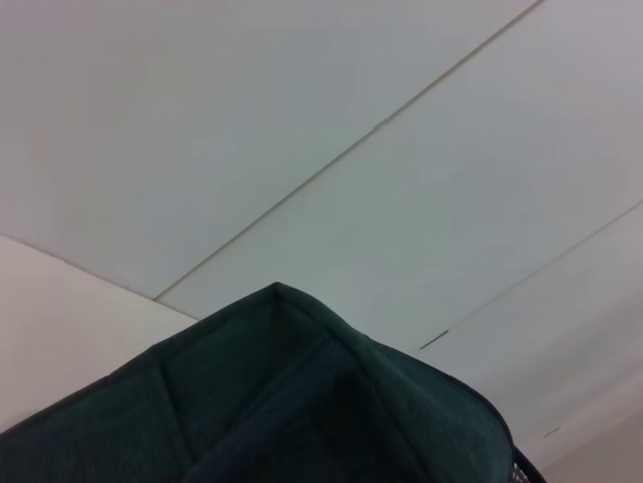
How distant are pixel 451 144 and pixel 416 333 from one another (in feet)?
0.984

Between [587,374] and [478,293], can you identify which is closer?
[478,293]

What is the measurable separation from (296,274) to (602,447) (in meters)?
1.154

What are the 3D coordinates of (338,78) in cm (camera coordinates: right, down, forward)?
(1.5, -10.7, 39.9)

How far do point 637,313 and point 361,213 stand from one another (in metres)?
0.610

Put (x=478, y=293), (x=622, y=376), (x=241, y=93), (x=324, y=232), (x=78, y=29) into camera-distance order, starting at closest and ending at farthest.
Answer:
(x=78, y=29), (x=241, y=93), (x=324, y=232), (x=478, y=293), (x=622, y=376)

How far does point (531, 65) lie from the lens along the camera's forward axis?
45.2 centimetres

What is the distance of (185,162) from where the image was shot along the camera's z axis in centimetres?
40.7

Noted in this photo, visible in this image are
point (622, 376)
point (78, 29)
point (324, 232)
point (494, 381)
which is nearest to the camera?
point (78, 29)

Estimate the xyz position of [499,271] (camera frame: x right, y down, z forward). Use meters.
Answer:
(0.203, 0.030, 0.674)

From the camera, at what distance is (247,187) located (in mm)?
445

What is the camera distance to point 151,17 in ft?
1.073

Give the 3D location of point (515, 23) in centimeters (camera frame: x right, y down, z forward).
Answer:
(13.5, -14.9, 41.6)

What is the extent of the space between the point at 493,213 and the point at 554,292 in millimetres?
237

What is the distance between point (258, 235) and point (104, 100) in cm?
17.3

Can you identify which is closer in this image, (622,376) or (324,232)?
(324,232)

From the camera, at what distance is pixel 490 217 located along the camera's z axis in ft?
1.923

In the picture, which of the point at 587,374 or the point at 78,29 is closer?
the point at 78,29

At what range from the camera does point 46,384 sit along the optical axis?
0.355m

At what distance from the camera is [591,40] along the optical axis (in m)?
0.454

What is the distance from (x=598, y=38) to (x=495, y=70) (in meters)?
0.084

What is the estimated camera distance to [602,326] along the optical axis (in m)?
0.905

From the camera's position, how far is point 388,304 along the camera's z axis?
0.648 metres
